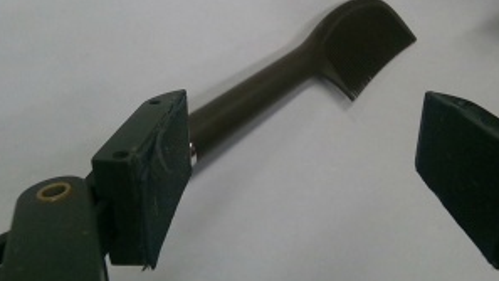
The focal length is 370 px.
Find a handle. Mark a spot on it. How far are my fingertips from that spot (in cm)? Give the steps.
Where the fingertips would meet: pixel (300, 132), depth ~ 11.2 cm
Handle: pixel (224, 115), depth ~ 16.7 cm
Ahead = object depth - fingertip depth = 16.7 - 11.2 = 5.5 cm
Right of the fingertips ~ -3.0 cm
Down from the fingertips ~ -0.4 cm
Distance = sqrt(ahead**2 + right**2 + down**2) = sqrt(5.5**2 + (-3.0)**2 + (-0.4)**2) = 6.3 cm
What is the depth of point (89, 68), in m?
0.166
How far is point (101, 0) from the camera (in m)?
0.184
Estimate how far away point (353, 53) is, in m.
0.238
